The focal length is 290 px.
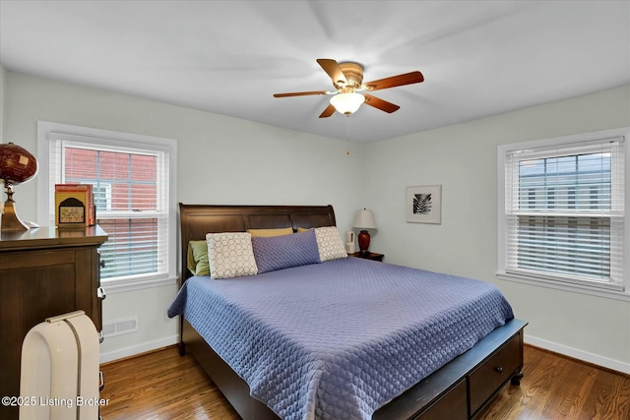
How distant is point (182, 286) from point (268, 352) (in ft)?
5.28

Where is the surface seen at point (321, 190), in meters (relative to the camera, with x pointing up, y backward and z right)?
(0.29, -4.28, 0.09)

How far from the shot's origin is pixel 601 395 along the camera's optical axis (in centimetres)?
221

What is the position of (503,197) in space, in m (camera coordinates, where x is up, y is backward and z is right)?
(0.14, -3.19, 2.07)

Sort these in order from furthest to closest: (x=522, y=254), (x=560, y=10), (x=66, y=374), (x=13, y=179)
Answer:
1. (x=522, y=254)
2. (x=560, y=10)
3. (x=13, y=179)
4. (x=66, y=374)

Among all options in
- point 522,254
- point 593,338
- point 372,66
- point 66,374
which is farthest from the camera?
point 522,254

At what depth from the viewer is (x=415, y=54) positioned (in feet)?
6.46

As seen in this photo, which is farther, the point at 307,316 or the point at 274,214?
the point at 274,214

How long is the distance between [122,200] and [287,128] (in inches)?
81.5

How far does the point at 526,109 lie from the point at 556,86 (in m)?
0.56

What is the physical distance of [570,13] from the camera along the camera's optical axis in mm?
1562

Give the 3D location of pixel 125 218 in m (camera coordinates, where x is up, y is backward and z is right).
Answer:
(-0.08, -2.75, -1.79)

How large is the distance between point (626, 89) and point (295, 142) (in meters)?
3.26

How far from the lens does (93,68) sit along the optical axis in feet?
7.18

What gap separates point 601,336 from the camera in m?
2.61

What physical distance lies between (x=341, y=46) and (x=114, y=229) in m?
2.51

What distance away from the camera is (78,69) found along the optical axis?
220cm

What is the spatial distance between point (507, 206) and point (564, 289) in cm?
95

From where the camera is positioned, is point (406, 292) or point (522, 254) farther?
point (522, 254)

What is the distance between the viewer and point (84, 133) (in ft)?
8.25

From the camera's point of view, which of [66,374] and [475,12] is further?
[475,12]

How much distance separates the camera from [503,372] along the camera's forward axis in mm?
2100

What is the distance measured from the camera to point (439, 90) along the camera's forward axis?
102 inches
